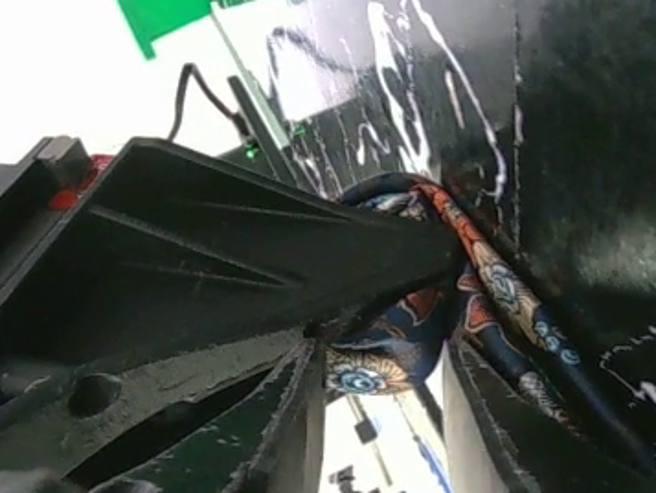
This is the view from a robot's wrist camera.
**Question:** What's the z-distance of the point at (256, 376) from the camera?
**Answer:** Roughly 0.162 metres

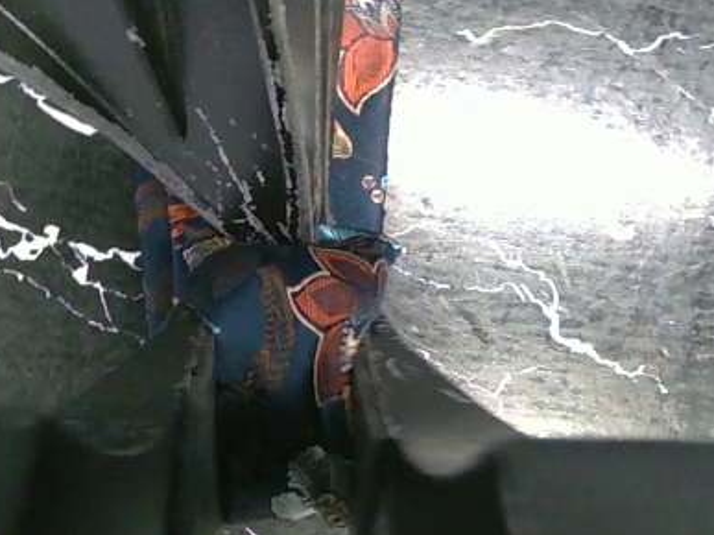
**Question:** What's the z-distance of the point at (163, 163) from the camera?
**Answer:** Roughly 0.118 metres

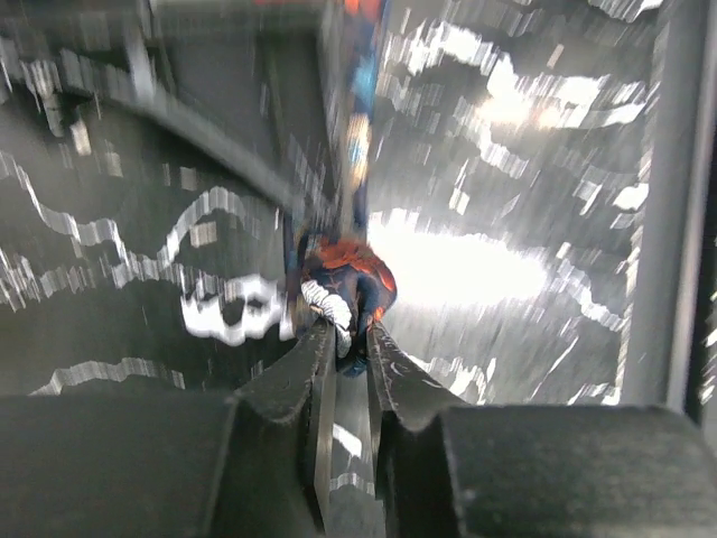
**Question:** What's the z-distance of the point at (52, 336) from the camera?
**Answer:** Roughly 0.181 metres

